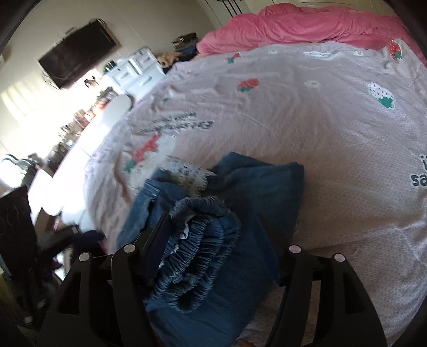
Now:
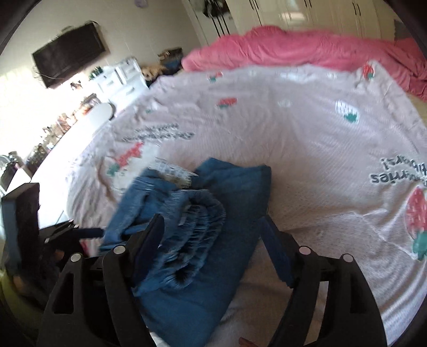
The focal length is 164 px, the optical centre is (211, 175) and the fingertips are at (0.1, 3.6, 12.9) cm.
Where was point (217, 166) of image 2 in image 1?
[239, 163]
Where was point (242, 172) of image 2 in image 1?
[268, 170]
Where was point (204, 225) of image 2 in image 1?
[219, 237]
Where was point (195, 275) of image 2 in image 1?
[203, 299]
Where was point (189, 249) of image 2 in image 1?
[199, 267]
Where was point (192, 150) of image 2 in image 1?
[212, 142]
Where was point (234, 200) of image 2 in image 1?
[258, 206]
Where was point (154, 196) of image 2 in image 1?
[160, 204]
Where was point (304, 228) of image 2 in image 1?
[339, 245]
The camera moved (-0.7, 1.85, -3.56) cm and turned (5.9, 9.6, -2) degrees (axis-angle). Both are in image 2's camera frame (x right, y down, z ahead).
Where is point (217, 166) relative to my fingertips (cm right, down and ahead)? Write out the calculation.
In image 1: (239, 163)
Lens distortion: small
With the camera's turn undone = (239, 163) rotated by (-5.9, -9.6, 2) degrees = (211, 180)
Shift in y = 180 − 166 = 14 px
Pixels from centre = 180 − 175 = 5 px
Depth = (focal length × move down − pixels from centre × move ahead) / shift = (164 × 1.85 − 5 × (-3.56)) / 14 = (303.4 − (-17.8)) / 14 = 321.2 / 14 = 22.9 cm
Right of the camera = (x − centre x) × depth / focal length = (217 − 211) × 22.9 / 164 = 0.8 cm
Down from the camera = (y − centre y) × depth / focal length = (166 − 175) × 22.9 / 164 = -1.3 cm
From the fingertips = (right, down, depth) − fingertips = (0.8, -1.3, 22.9) − (0.1, 3.6, 12.9) = (0.7, -4.9, 10.0) cm
Between the fingers? no
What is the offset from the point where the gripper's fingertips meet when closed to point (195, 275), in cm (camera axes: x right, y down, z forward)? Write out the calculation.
In image 1: (203, 299)
Lens distortion: too large to triangulate
Estimated depth ≈ 13.6 cm
Right of the camera ≈ -1.6 cm
Down from the camera ≈ 9.5 cm
From the fingertips = (right, down, depth) − fingertips = (-1.6, 9.5, 13.6) − (0.1, 3.6, 12.9) = (-1.7, 5.9, 0.7) cm
Between the fingers? no
